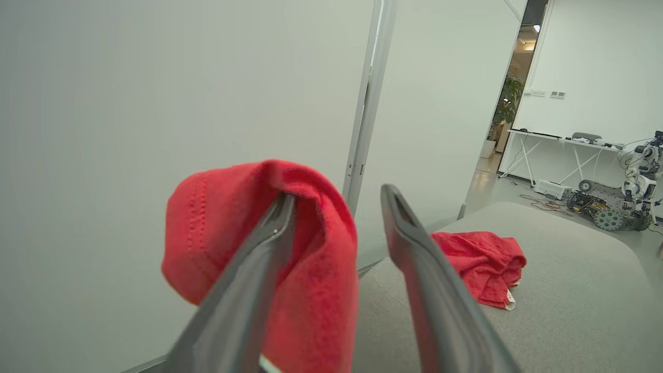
(1) I'd like to know the distance between pixel [522, 44] and pixel [481, 102]. [inches]
Solution: 130.8
(2) From the camera's point of view, is pixel [170, 183] more than 8 inches away?
Solution: yes
(3) Give an estimate of the distance between pixel [543, 204] and pixel [170, 183]. [inches]
Solution: 138.0
(4) Judging from the image, how far is pixel [517, 270] from pixel [408, 335]? [inches]
Solution: 9.6
(5) If I'm looking through this camera, how far away is pixel [522, 44]? [inches]
Solution: 134.5
(6) How far does the camera sit from pixel [561, 267]? [inches]
Solution: 23.5
(7) Order pixel [481, 102] and pixel [408, 335] by distance to the camera: which is closest?
Solution: pixel [408, 335]
(8) Depth estimate for pixel [517, 270], please. [inches]
Solution: 18.6
